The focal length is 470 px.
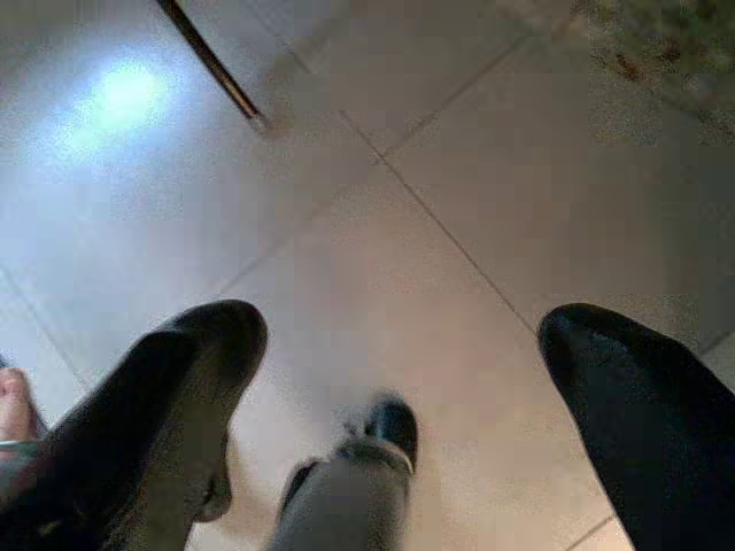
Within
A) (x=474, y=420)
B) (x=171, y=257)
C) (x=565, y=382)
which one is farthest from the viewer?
(x=171, y=257)

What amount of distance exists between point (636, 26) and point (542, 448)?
60.4 centimetres

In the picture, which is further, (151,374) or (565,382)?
(565,382)

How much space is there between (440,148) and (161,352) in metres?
0.647

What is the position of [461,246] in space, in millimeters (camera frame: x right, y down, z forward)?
(134, -34, 658)

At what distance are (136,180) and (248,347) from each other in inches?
29.43

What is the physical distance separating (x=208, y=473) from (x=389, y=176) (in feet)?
2.054

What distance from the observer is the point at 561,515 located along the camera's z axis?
2.014ft

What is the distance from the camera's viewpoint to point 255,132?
714 millimetres

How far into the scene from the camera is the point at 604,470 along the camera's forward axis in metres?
0.081

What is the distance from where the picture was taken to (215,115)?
728 millimetres

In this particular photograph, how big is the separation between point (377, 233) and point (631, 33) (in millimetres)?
458

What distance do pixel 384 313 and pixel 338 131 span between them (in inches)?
11.06

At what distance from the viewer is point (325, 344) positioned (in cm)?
67.0

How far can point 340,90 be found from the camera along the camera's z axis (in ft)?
2.297

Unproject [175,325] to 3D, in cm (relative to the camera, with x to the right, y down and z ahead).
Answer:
(-3.4, 1.0, 8.2)

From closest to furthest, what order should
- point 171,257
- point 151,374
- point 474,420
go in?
point 151,374
point 474,420
point 171,257

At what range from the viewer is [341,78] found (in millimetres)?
702

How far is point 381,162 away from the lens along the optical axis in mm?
683

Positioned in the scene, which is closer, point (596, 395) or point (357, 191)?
point (596, 395)

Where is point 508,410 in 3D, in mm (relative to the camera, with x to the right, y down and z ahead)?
(194, 191, 632)

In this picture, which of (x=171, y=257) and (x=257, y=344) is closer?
(x=257, y=344)

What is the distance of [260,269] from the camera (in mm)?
695
